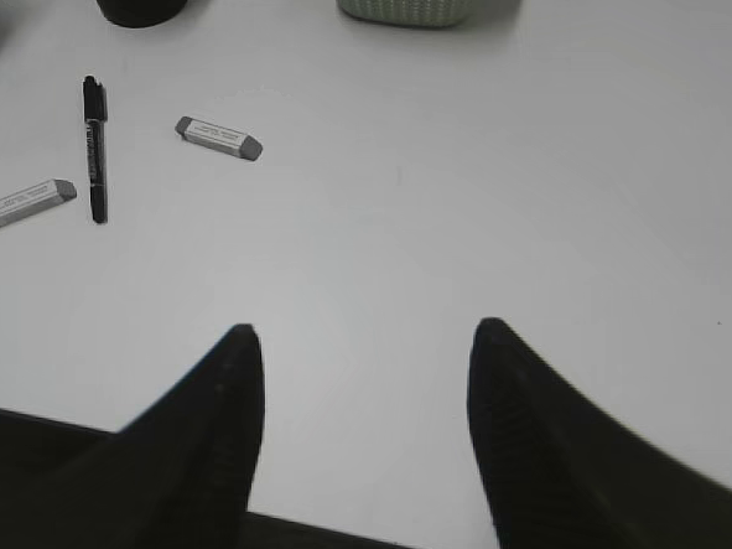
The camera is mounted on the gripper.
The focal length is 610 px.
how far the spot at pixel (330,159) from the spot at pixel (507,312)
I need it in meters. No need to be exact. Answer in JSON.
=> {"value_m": 0.17}
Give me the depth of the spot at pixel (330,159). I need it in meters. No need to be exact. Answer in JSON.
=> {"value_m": 0.45}
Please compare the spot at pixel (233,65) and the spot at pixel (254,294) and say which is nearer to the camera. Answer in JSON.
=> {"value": "spot at pixel (254,294)"}
